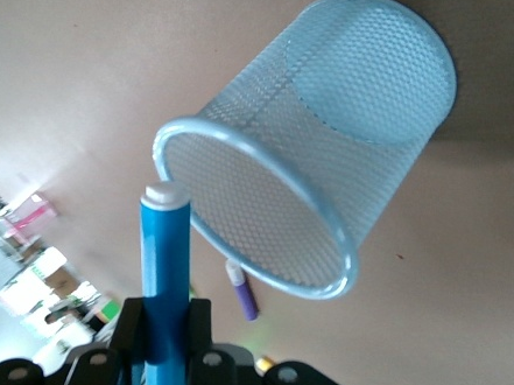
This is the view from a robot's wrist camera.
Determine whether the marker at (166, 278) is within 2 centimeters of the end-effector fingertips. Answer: no
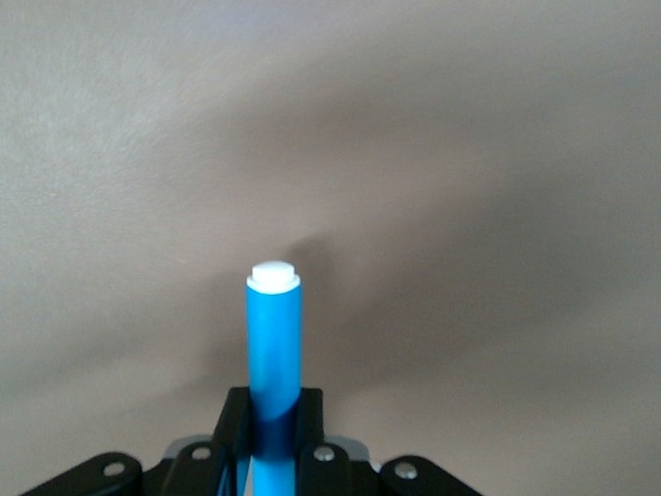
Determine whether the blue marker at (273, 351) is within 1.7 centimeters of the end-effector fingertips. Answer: no
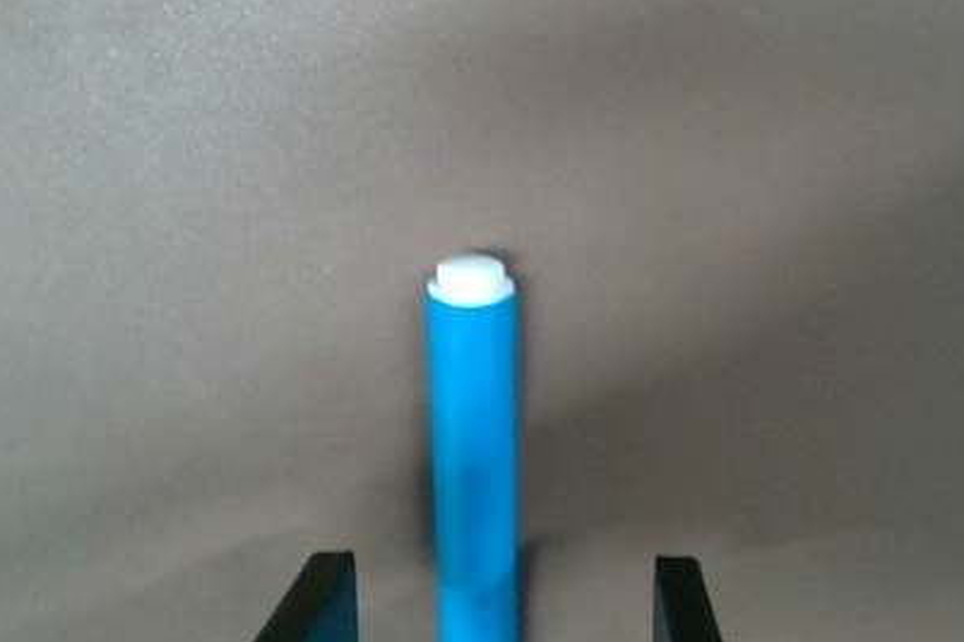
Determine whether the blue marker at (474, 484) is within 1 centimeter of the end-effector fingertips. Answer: no
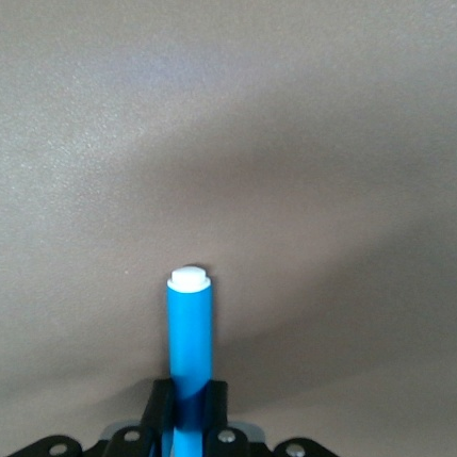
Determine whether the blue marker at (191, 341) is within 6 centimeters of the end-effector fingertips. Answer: yes
